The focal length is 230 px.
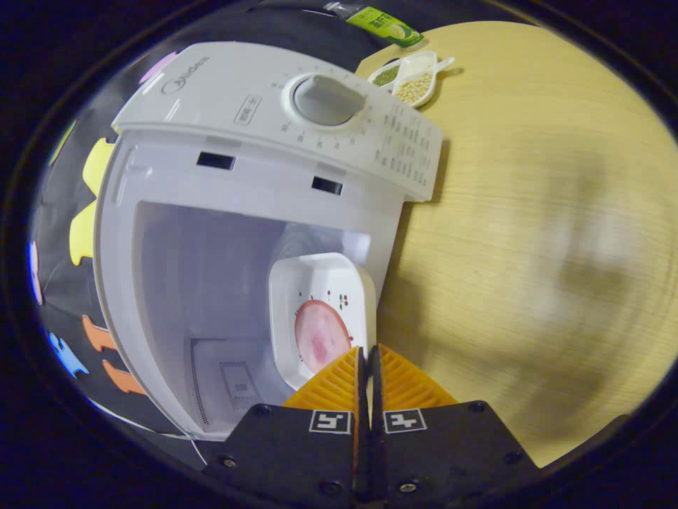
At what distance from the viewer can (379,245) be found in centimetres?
19.9

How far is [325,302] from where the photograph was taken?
0.655 feet

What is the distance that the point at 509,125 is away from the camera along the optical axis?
0.393 ft

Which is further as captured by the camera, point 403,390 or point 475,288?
point 475,288

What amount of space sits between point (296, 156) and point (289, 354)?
0.238 meters

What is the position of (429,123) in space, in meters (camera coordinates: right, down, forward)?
(0.071, -0.124, 0.147)

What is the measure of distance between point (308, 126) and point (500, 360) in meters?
0.219

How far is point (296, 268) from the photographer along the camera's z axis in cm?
23.5

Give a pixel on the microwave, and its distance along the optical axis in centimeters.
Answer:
(245,177), 11.6 centimeters

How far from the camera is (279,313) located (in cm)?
25.0

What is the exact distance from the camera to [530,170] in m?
0.113

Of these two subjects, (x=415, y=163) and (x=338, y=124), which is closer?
(x=338, y=124)

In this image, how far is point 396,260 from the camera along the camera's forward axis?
22.9cm

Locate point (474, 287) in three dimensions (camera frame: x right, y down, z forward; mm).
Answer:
(107, 29, 154)

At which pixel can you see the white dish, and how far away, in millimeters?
[323, 311], 201 millimeters

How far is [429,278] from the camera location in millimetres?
193

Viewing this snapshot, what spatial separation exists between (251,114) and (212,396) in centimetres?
37.5

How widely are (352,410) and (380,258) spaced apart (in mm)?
152

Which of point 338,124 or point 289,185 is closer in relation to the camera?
point 338,124
